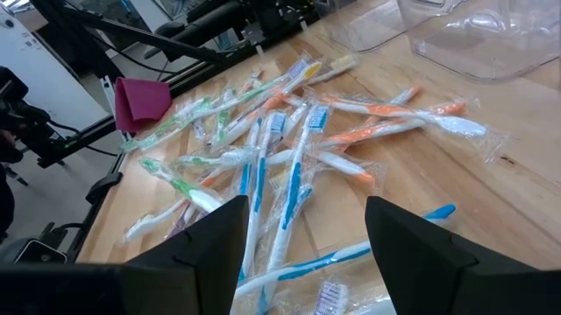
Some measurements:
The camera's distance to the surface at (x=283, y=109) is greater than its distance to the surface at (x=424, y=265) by 11.7 in.
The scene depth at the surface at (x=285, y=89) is 15.2 in.
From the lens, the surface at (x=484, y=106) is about 9.4 in away.
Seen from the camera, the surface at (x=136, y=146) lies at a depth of 20.1 in.
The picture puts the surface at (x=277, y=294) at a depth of 7.5 in.
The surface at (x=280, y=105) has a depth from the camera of 15.0 in.
